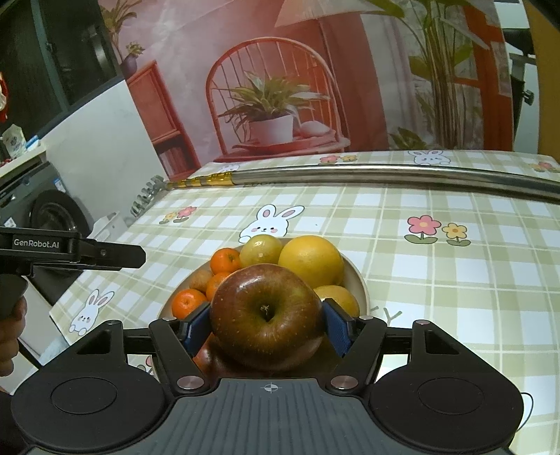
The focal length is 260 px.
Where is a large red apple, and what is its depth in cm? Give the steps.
Pixel: (265, 315)
Opposite edges: (236, 359), (299, 277)
Size in the image = sqrt((299 - 236)^2 + (359 - 277)^2) = 103 px
True size: about 5.0 cm
Distance = focal length * true size / size in the image = 260 * 5.0 / 103 = 12.6 cm
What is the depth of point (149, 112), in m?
0.84
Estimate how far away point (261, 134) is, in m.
0.77
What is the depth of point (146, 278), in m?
0.38
